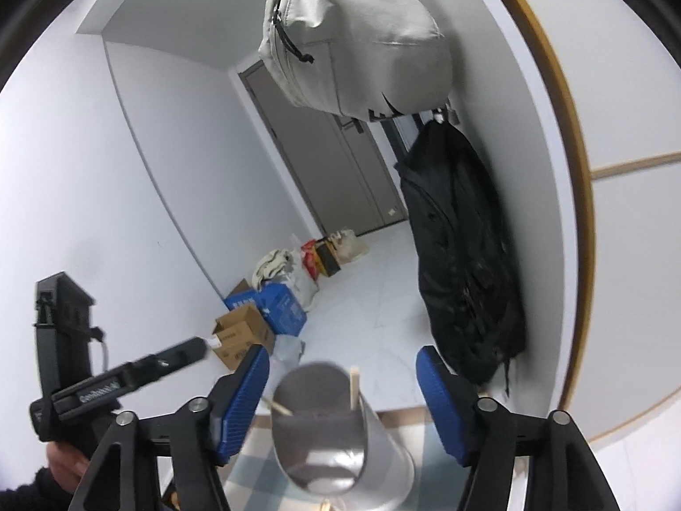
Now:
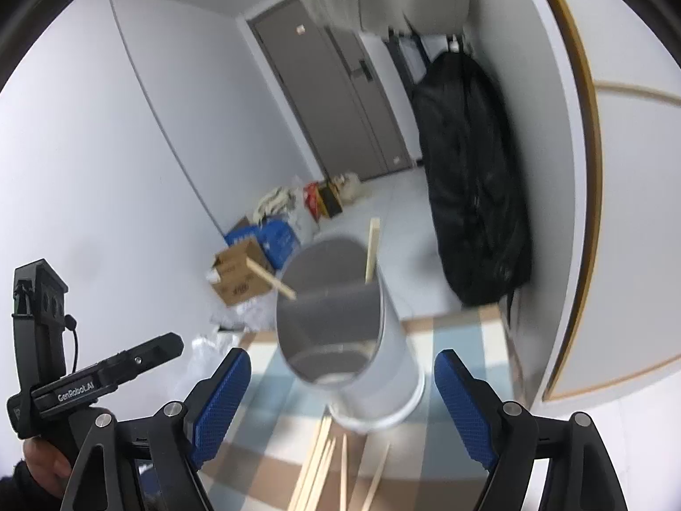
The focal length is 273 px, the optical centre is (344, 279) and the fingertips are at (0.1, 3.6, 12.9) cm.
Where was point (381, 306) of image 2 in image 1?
[366, 426]
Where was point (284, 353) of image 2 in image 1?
[280, 461]
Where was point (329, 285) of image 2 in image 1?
[318, 408]
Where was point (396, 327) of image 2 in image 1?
[383, 432]
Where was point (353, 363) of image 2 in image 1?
[343, 473]
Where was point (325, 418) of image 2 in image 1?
[324, 505]
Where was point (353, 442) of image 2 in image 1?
out of view
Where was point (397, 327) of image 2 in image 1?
[384, 433]
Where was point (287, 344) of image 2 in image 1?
[283, 455]
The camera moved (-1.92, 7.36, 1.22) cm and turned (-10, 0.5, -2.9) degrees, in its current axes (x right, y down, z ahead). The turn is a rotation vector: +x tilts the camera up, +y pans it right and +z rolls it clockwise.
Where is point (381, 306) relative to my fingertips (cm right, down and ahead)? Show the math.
Match in image 1: (366, 426)
Lens distortion: too large to triangulate
Depth by eye ~ 21.1 cm
Right of the camera = (x - centre x) * depth / focal length = (381 - 344) * 21.1 / 273 = 2.9 cm
Down from the camera = (y - centre y) * depth / focal length = (306 - 279) * 21.1 / 273 = 2.1 cm
Offset = (right, down, depth) - fingertips = (2.9, 2.1, 21.1) - (0.1, 3.6, 12.9) = (2.8, -1.5, 8.2) cm
Would closing now pinch that exact spot? no
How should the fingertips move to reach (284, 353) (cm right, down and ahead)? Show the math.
Match in image 1: (280, 461)
Lens distortion: too large to triangulate
Depth by eye ~ 24.4 cm
Right of the camera ~ -5.6 cm
Down from the camera ~ 6.9 cm
Offset = (right, down, depth) - fingertips = (-5.6, 6.9, 24.4) - (0.1, 3.6, 12.9) = (-5.7, 3.3, 11.5) cm
Would closing now pinch that exact spot? no
